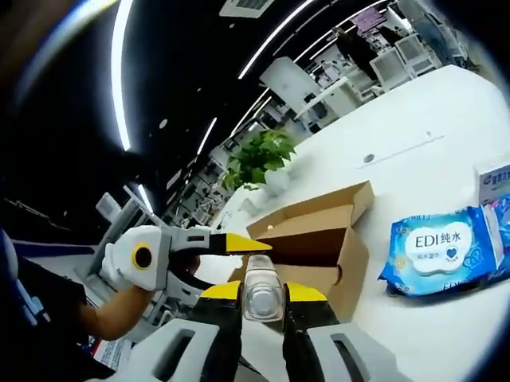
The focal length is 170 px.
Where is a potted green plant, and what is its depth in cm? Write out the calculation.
Pixel: (256, 165)
Edges: (231, 155), (283, 166)
Apparent size = sqrt((283 - 231)**2 + (166 - 155)**2) = 53 px
Real size ~ 22.6 cm
Depth = focal length * real size / apparent size = 170 * 22.6 / 53 = 72.5 cm
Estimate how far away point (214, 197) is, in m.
5.777
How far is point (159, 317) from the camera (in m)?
1.623
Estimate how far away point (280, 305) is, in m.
0.090
